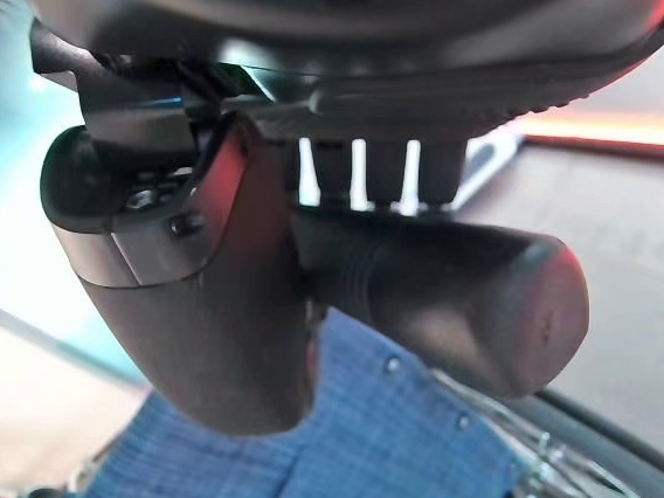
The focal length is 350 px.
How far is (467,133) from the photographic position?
7.4 centimetres

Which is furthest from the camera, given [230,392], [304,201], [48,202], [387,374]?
[387,374]

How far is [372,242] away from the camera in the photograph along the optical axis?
0.084 metres

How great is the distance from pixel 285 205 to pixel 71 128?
41mm

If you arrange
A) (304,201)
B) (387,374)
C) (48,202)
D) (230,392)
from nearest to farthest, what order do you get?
(48,202) → (230,392) → (304,201) → (387,374)

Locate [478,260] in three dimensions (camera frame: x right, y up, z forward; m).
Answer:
(0.029, -0.002, 0.069)

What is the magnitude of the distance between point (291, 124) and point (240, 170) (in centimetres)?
1.8

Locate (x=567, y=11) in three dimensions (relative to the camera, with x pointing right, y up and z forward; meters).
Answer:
(0.031, 0.031, 0.045)

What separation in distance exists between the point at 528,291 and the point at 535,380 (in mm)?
21

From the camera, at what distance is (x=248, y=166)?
0.218 ft

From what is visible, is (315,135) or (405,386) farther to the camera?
(405,386)

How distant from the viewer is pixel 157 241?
0.184 ft

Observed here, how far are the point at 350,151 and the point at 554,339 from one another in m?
0.076

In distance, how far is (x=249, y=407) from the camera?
8.1 centimetres

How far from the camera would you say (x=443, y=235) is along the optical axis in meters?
0.077

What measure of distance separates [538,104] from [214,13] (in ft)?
0.174

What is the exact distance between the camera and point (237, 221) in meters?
0.064

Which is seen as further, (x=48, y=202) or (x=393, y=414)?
(x=393, y=414)

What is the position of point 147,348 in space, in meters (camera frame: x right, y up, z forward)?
(-0.036, -0.020, 0.069)

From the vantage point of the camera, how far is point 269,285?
74mm

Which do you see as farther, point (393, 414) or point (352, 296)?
point (393, 414)

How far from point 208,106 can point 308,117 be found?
0.062 ft

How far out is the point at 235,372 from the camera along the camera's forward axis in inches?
2.95
